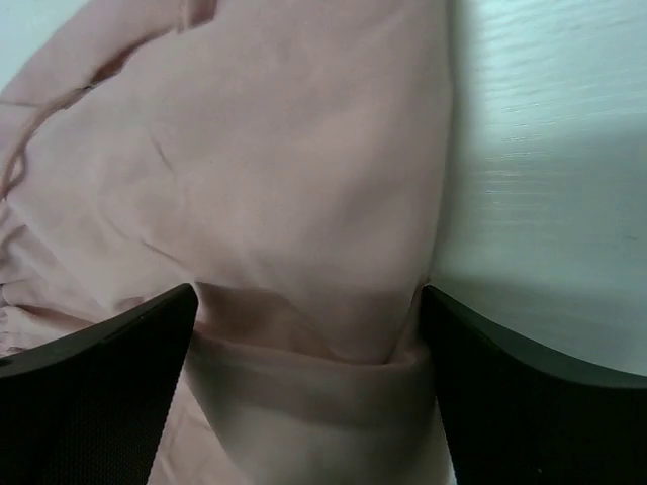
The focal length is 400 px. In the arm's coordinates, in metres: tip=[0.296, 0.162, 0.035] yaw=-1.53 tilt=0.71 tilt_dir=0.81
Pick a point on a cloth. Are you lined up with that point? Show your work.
Cloth: pixel (254, 172)
Where the gripper would land if lowered straight down: (307, 292)
Gap right in the picture ≈ -0.028 m
Gap up in the picture ≈ 0.041 m
Picture right, in the arm's axes = (cos(yaw), sin(yaw)) = (cos(-1.53), sin(-1.53)) = (0.041, -0.999)
Picture up, in the arm's axes = (-sin(yaw), cos(yaw)) = (0.999, 0.041)
Move = gap right × picture right + gap up × picture up = -0.028 × (0.041, -0.999) + 0.041 × (0.999, 0.041) = (0.040, 0.030) m
Goal = tip + move = (0.296, 0.162) + (0.040, 0.030) = (0.336, 0.192) m
Distance to move = √(0.040² + 0.030²) = 0.050 m
Lined up (within 0.02 m)? 0.050 ≥ 0.02, so no
